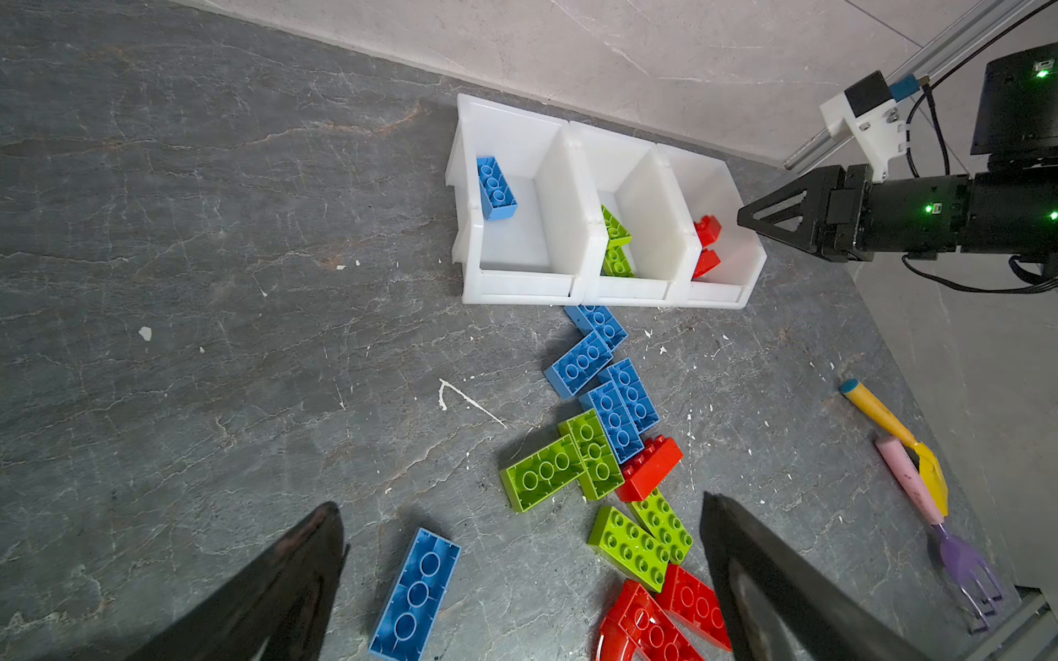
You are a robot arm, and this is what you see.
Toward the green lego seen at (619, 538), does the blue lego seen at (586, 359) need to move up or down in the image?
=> Down
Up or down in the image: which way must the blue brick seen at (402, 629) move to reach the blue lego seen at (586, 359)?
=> Up
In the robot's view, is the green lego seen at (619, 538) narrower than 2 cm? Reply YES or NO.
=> NO
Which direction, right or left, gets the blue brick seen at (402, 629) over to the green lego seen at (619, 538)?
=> Right
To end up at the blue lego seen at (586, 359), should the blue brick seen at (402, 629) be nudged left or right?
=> Right
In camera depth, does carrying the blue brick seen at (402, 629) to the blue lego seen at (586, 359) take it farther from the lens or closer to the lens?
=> Farther
